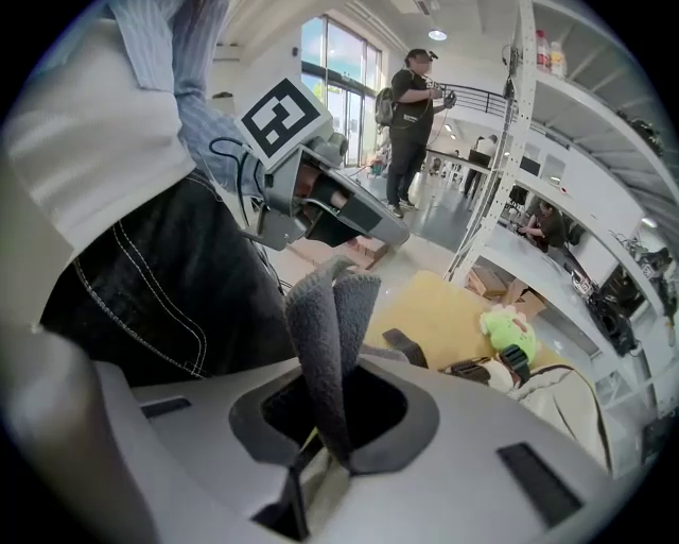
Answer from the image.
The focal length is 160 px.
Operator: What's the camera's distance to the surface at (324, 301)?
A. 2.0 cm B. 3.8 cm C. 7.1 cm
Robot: C
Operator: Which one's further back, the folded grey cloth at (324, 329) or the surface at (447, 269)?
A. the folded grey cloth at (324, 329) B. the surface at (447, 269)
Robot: B
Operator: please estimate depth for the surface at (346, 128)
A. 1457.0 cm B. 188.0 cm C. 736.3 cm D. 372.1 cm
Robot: D
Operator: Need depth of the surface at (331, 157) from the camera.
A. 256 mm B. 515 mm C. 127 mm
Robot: C
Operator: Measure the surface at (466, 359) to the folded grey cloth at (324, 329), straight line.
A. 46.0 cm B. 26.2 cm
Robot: B
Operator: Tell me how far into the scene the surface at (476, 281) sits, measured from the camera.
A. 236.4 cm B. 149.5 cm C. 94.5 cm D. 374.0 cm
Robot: C
